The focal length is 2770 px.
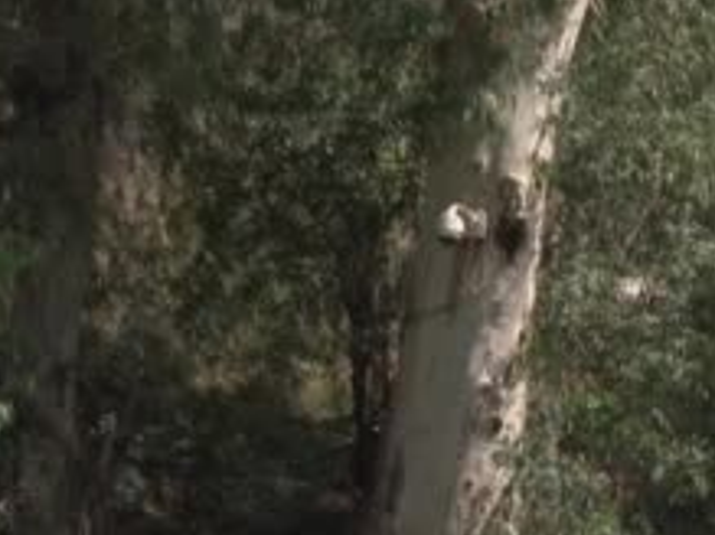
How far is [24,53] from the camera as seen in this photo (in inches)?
705

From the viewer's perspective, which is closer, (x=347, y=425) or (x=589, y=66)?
(x=589, y=66)

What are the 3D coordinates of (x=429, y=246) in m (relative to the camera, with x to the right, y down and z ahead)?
(0.49, -0.14, 18.87)

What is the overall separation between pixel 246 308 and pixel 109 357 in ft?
4.76

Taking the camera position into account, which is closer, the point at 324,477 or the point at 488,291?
the point at 488,291

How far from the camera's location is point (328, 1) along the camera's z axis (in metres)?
17.8

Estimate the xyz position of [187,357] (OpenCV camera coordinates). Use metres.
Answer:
(-1.27, 0.67, 20.90)

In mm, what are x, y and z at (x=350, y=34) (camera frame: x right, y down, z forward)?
(-40, -1510, 18050)

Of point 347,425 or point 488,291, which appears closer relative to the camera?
point 488,291

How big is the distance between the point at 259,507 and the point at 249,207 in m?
2.42

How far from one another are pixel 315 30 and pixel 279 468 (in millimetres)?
4487

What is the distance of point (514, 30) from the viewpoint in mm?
17895

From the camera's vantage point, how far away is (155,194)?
65.7 feet

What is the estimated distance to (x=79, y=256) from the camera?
62.3ft

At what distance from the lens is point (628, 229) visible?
61.5 feet

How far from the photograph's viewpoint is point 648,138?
722 inches

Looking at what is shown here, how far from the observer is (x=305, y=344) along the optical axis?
21454 mm

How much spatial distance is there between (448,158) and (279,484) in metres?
4.07

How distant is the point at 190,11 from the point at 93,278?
9.98 ft

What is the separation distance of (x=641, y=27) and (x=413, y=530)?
12.3ft

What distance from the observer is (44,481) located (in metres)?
18.8
